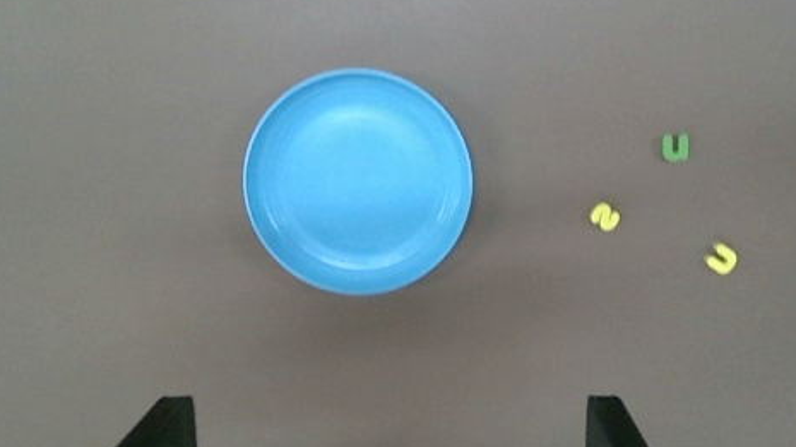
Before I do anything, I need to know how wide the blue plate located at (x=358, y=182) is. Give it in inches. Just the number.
7.8
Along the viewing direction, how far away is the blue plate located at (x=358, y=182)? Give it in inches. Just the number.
23.4
